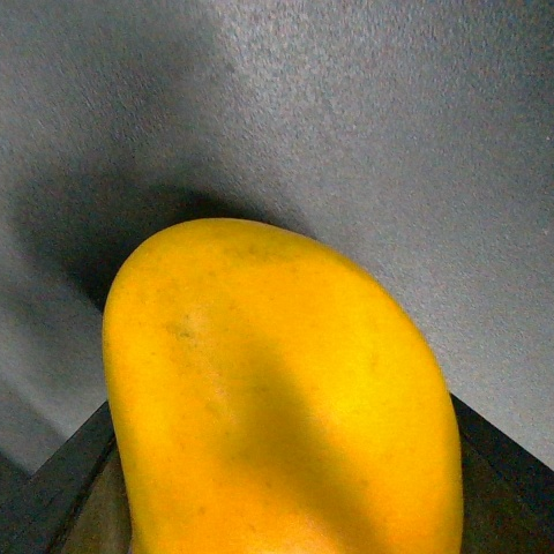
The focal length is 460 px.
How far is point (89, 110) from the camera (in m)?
0.083
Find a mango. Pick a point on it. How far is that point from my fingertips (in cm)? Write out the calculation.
Where the fingertips would meet: at (268, 385), depth: about 10.0 cm
Mango: at (283, 399), depth: about 6.5 cm
Forward = object depth - fingertip depth = 6.5 - 10.0 = -3.5 cm
Right of the fingertips: about -0.1 cm
Down from the fingertips: about -0.6 cm
Total distance = sqrt(forward^2 + right^2 + down^2) = sqrt((-3.5)^2 + (-0.1)^2 + (-0.6)^2) = 3.6 cm
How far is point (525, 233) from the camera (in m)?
0.107
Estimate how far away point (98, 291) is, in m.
0.099
